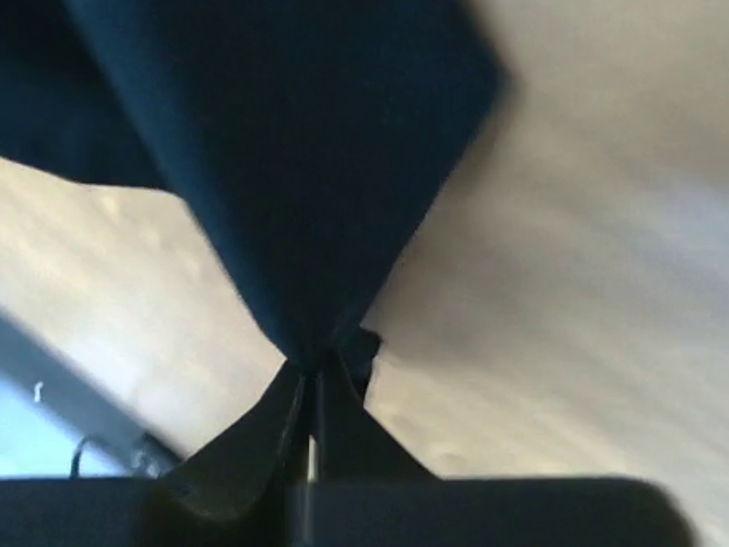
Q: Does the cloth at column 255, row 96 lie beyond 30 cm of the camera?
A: Nope
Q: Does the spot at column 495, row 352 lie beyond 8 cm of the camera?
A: Yep
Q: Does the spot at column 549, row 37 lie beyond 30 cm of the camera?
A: Nope
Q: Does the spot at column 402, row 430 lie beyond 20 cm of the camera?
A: Yep
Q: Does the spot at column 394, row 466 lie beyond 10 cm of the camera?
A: Nope
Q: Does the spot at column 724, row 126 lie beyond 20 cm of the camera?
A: Nope
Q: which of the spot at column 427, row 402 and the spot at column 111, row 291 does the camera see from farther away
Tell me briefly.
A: The more distant is the spot at column 111, row 291.
